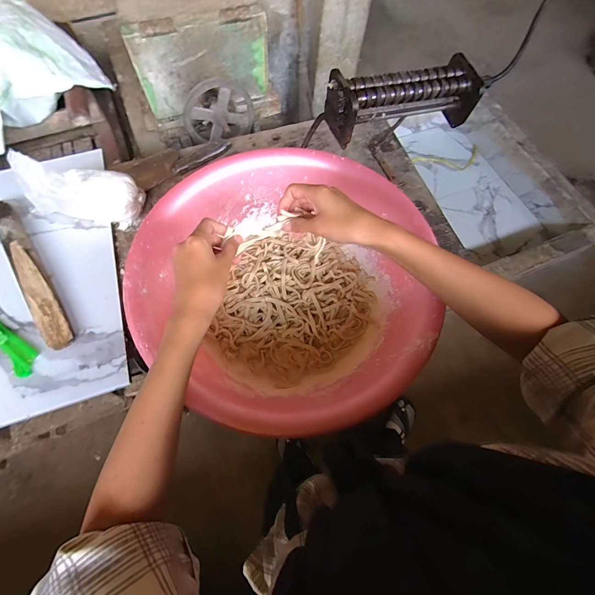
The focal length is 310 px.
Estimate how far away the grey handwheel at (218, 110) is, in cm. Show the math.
Edges: (183, 110), (255, 110)
True size: about 20.2 cm
Apparent size = 255 - 183 = 72 px
Depth = focal length * true size / apparent size = 310 * 20.2 / 72 = 87.0 cm
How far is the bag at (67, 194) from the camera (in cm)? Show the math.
Edges: (10, 168), (145, 196)
True size: about 23.4 cm
Apparent size = sqrt((145 - 10)^2 + (196 - 168)^2) = 138 px
Depth = focal length * true size / apparent size = 310 * 23.4 / 138 = 52.6 cm
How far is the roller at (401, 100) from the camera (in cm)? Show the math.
Edges: (324, 108), (483, 88)
True size: about 19.8 cm
Apparent size = sqrt((483 - 324)^2 + (108 - 88)^2) = 160 px
Depth = focal length * true size / apparent size = 310 * 19.8 / 160 = 38.4 cm
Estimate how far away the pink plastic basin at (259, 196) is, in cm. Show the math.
Edges: (123, 308), (446, 308)
True size: about 48.3 cm
Apparent size = 446 - 123 = 323 px
Depth = focal length * true size / apparent size = 310 * 48.3 / 323 = 46.4 cm
